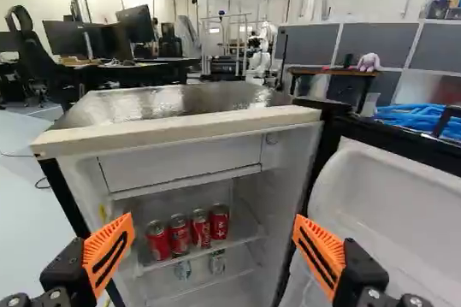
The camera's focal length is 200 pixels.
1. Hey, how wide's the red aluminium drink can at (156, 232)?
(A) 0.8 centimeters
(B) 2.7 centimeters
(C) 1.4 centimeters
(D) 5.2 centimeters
D
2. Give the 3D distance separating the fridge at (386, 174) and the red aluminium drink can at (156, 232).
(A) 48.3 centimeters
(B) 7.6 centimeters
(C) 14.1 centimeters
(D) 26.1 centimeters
A
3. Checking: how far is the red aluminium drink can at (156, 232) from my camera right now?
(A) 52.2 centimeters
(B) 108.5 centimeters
A
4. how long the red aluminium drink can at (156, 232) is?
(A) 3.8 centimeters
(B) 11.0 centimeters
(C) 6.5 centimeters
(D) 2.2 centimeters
B
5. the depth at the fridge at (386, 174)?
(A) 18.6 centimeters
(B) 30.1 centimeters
B
